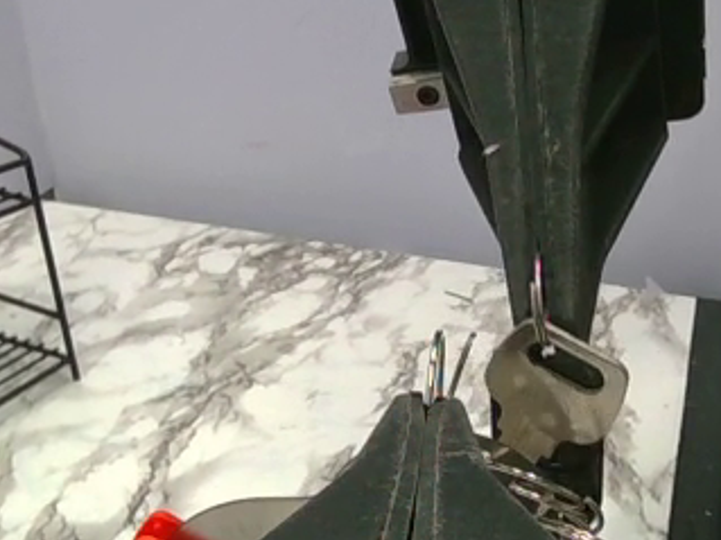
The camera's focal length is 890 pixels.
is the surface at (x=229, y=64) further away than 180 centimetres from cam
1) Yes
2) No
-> 2
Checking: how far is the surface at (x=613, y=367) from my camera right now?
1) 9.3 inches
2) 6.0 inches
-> 2
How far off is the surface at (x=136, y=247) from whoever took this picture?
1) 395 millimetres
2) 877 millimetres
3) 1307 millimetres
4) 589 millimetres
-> 2
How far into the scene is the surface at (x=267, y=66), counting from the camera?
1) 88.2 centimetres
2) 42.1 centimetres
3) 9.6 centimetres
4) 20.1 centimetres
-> 1
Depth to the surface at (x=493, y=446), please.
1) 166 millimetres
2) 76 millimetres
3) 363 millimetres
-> 1
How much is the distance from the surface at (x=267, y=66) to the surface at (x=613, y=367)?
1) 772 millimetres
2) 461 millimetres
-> 1
